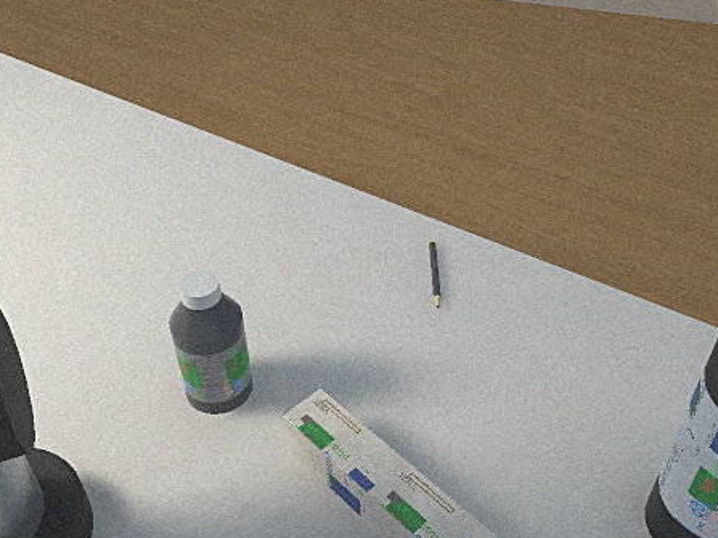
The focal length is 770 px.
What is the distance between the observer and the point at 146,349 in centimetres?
68.4

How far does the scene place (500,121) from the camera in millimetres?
2650

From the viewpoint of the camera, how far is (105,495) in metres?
0.575

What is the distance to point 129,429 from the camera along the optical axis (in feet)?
2.032

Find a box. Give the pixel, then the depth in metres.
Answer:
[400, 505], 0.519 metres

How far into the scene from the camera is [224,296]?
1.929ft

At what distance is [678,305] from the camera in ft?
6.455

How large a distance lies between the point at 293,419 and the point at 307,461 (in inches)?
1.46

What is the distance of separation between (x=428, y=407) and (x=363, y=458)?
0.345 ft

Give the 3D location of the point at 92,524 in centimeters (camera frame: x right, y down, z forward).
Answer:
(-19.1, 18.3, 54.9)

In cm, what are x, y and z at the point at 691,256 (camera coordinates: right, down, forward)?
(91.0, -3.4, 211.2)

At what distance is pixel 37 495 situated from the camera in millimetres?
516

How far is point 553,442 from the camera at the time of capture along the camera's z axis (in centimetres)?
60.8
